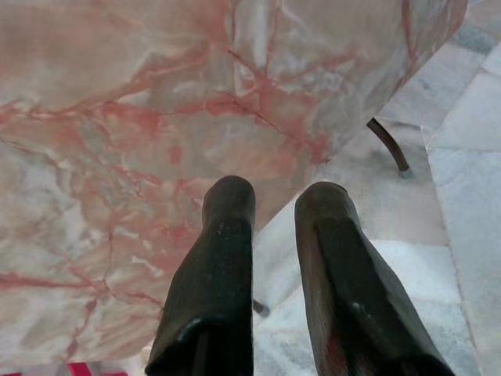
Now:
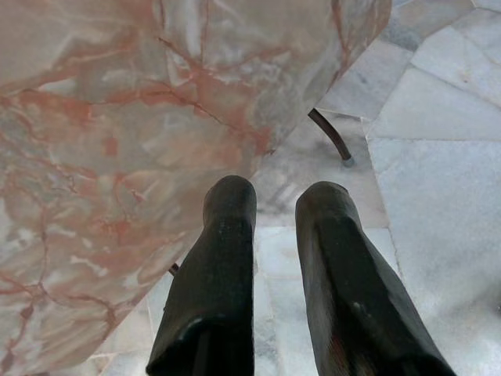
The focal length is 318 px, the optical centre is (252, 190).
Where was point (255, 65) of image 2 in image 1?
[318, 74]
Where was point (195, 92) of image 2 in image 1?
[257, 101]
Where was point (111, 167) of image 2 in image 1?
[174, 174]
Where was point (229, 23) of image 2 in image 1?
[296, 33]
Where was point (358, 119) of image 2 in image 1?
[417, 128]
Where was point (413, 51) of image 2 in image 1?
[485, 54]
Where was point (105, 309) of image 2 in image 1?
[158, 308]
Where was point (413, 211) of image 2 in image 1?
[478, 229]
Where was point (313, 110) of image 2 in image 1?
[372, 119]
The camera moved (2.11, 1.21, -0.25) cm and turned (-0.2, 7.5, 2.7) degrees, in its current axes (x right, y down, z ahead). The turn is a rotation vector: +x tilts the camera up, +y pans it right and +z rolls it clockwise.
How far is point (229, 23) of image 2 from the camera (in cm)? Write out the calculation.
Same point in image 1: (296, 33)
Lens distortion: small
Corrected for the turn = (296, 33) rotated by (0.2, -7.5, -2.7) degrees = (247, 32)
Parallax in x = 247 - 229 = 18 px
Pixels from centre = 247 - 252 = -5 px
Depth = (focal length * move right - pixels from centre * move ahead) / parallax = (318 * 2.11 - (-5) * (-0.25)) / 18 = (670.98 - 1.25) / 18 = 669.73 / 18 = 37.2 cm
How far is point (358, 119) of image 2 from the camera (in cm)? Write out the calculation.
Same point in image 1: (417, 128)
Lens distortion: small
Corrected for the turn = (417, 128) rotated by (0.2, -7.5, -2.7) degrees = (364, 124)
Parallax in x = 364 - 358 = 6 px, too small to triangulate
Depth ~ 82.2 cm
